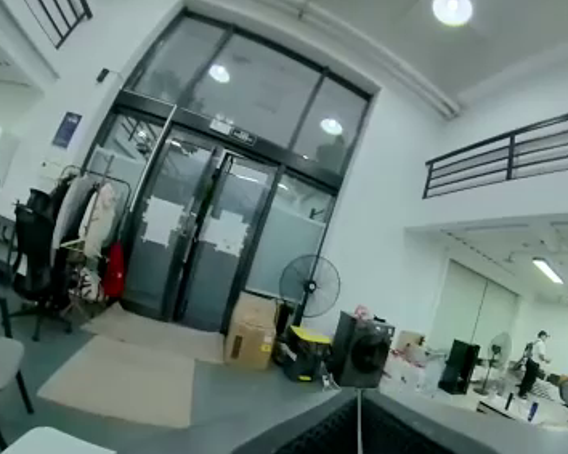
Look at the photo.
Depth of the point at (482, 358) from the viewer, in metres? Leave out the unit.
3.777
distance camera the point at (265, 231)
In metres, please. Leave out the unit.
3.526
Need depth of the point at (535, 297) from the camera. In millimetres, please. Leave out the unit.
3897
